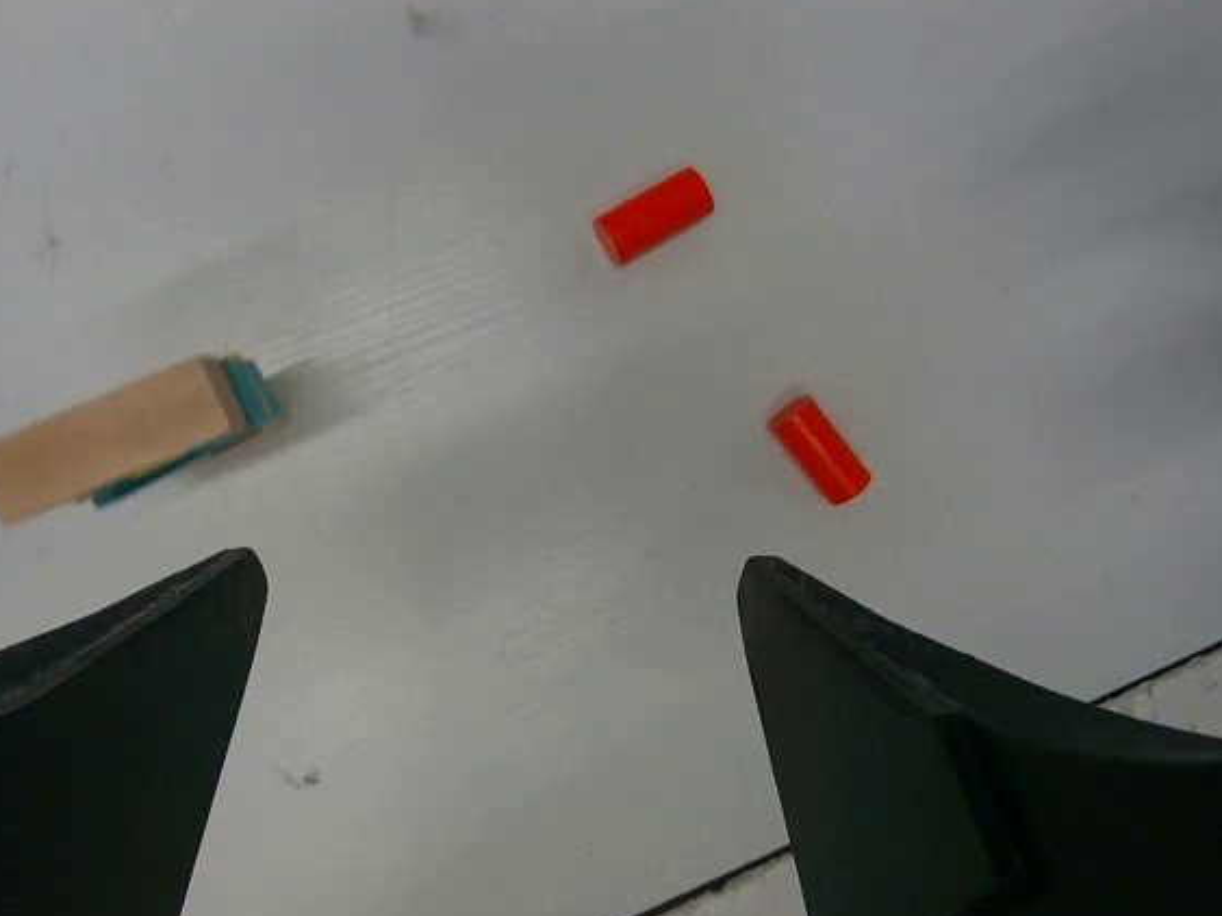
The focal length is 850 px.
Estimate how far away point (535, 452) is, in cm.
40.1
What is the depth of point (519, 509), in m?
0.40
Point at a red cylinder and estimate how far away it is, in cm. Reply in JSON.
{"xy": [804, 428], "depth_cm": 39.2}
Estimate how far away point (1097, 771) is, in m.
0.06
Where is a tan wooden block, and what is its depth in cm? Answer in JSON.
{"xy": [55, 461], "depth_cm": 25.1}
